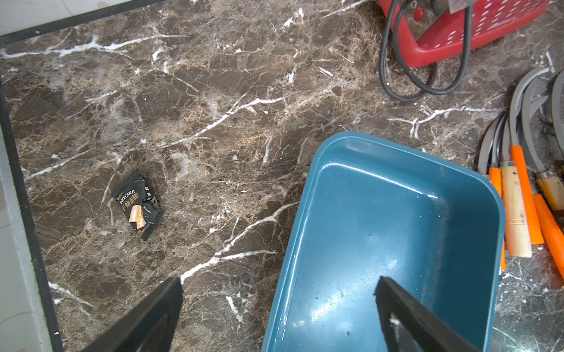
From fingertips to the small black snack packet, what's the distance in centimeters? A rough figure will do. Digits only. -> 25
